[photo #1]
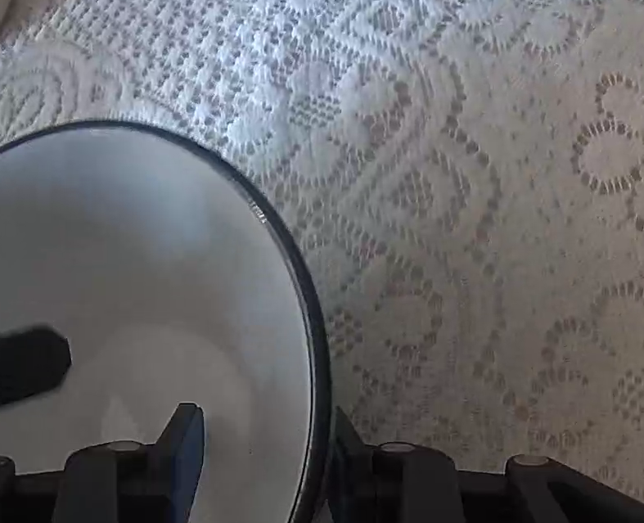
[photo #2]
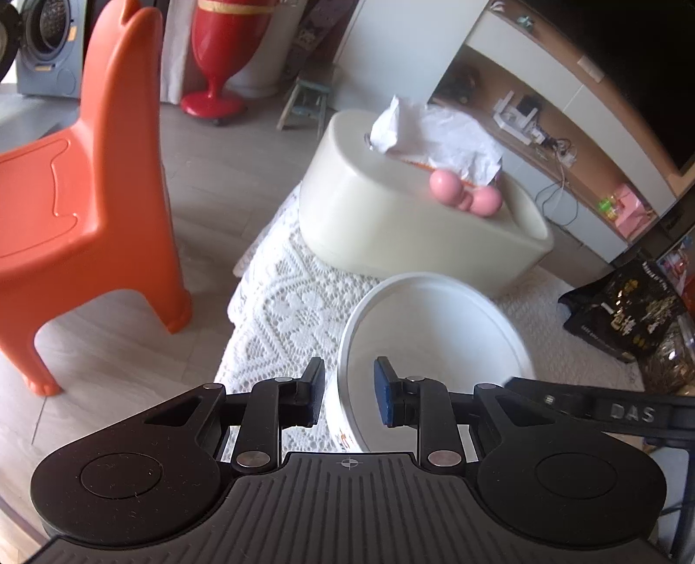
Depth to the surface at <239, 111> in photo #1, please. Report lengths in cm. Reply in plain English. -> From where the picture was taken, the surface at <239, 111> in photo #1 is about 22.0 cm away.
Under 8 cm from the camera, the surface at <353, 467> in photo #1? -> no
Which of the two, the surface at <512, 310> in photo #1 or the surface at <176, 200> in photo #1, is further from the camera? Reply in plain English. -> For the surface at <512, 310> in photo #1 versus the surface at <176, 200> in photo #1, the deeper object is the surface at <512, 310> in photo #1.
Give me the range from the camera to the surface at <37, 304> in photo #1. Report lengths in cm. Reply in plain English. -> The surface at <37, 304> in photo #1 appears at a camera distance of 15.6 cm.
